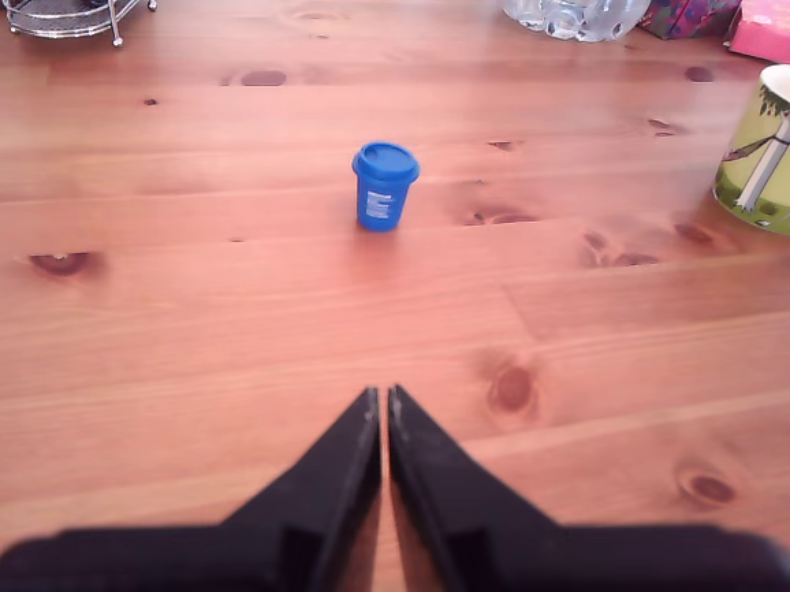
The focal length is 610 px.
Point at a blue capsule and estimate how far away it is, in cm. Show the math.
Pixel: (386, 186)
Edge pixels: (385, 142), (385, 231)
Size in the image = 231 - 142 = 89 px
Physical size ≈ 4.9 cm
Depth = focal length × physical size / size in the image = 610 × 4.9 / 89 = 33.6 cm
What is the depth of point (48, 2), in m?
0.464
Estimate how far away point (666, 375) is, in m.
0.291
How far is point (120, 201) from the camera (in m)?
0.347
